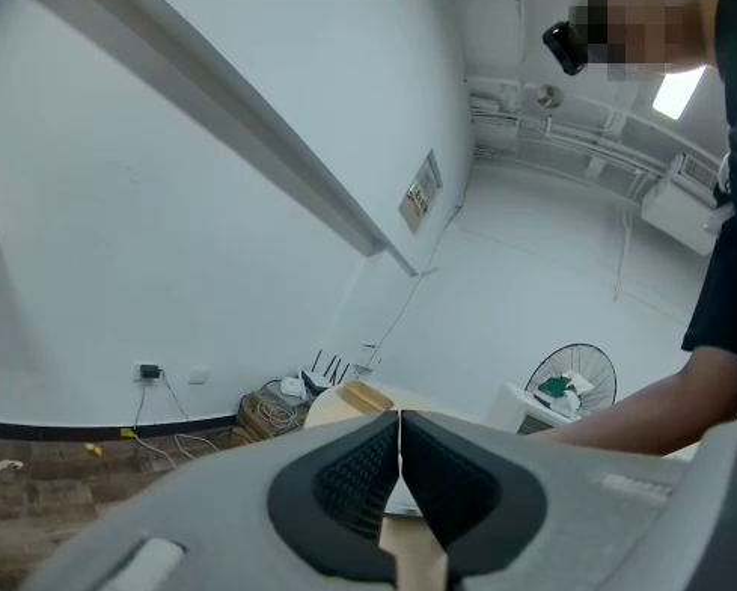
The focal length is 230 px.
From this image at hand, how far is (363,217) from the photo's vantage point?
1.34m

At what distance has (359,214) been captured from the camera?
1.32 meters

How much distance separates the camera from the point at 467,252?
210.2 centimetres

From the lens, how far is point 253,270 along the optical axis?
1.04m

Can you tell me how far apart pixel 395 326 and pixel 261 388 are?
4.386 ft

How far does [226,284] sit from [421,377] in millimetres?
1731

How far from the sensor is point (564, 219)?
5.631 ft

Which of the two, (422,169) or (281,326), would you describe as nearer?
(281,326)

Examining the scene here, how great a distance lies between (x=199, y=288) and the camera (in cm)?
86.1

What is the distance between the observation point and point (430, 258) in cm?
221.3

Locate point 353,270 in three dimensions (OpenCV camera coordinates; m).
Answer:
(-0.109, -0.177, 1.626)

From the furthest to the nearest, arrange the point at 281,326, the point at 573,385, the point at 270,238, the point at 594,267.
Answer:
the point at 594,267, the point at 281,326, the point at 270,238, the point at 573,385

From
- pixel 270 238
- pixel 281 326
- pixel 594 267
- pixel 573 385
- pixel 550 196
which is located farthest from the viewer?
pixel 550 196

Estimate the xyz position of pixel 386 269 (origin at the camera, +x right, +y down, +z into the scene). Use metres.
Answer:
(0.139, -0.208, 1.781)

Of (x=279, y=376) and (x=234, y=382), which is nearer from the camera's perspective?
(x=234, y=382)

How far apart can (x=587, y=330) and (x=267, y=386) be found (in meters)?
2.50

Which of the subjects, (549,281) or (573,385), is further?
(549,281)

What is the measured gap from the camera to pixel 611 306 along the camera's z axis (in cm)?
135.9

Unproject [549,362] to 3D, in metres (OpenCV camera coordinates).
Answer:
(1.100, 0.417, 1.108)

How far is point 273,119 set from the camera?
71.3 centimetres

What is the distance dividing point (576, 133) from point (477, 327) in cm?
202.3

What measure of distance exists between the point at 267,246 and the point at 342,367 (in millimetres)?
1151

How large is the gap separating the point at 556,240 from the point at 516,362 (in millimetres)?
1252
